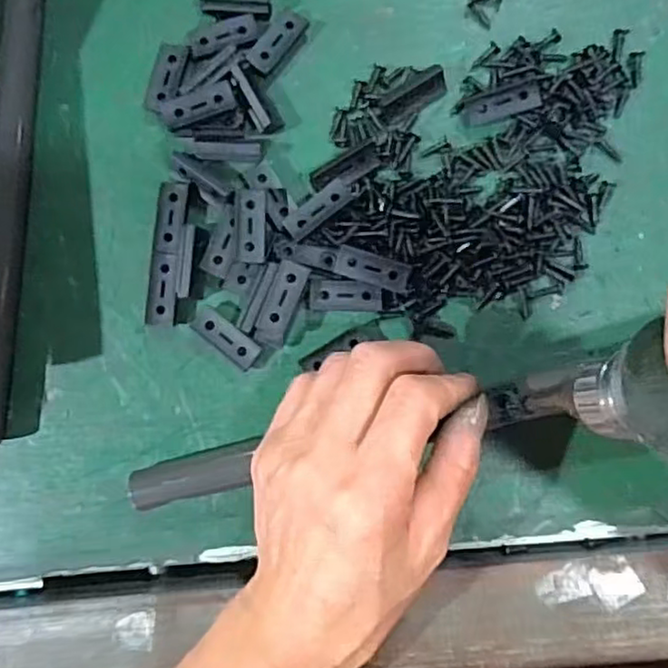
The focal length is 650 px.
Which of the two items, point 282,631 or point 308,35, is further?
point 308,35

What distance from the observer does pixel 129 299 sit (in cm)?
32.2

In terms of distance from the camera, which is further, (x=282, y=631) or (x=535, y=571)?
(x=535, y=571)

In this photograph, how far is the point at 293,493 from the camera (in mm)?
243

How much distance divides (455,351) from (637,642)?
148 mm

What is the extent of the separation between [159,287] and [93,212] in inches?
2.16

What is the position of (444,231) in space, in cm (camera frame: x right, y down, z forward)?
(5.3, -4.9, 30.8)

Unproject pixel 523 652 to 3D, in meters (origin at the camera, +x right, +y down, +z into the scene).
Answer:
(0.084, 0.140, 0.294)

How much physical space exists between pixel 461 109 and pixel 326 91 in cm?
6.9

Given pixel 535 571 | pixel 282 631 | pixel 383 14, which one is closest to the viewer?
pixel 282 631

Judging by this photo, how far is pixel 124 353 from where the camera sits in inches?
12.65

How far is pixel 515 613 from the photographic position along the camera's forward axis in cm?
29.5

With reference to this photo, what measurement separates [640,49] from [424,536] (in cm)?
25.8

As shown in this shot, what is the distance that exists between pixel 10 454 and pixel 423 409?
0.21 m

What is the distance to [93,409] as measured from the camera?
1.048 feet

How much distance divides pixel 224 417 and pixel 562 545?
16.9 centimetres

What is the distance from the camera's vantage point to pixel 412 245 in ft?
1.02

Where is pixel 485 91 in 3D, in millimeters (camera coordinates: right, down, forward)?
(75, -120, 315)

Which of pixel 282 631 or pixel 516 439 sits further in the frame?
pixel 516 439

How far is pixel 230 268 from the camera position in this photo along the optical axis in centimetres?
31.2

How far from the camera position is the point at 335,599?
0.24 m

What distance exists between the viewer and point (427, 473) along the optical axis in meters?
0.25

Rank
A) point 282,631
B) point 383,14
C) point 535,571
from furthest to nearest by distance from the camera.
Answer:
point 383,14, point 535,571, point 282,631
